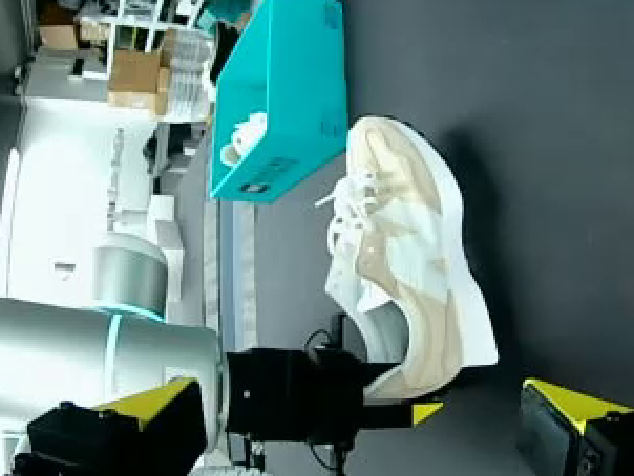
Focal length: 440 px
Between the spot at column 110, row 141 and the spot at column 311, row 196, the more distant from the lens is the spot at column 110, row 141.
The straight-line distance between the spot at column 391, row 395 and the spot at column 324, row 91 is 0.5 m.
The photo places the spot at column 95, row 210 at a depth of 4.5 m.
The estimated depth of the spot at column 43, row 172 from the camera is 4.3 m.
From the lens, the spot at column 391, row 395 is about 0.3 m away.
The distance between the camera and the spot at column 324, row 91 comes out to 0.7 m.
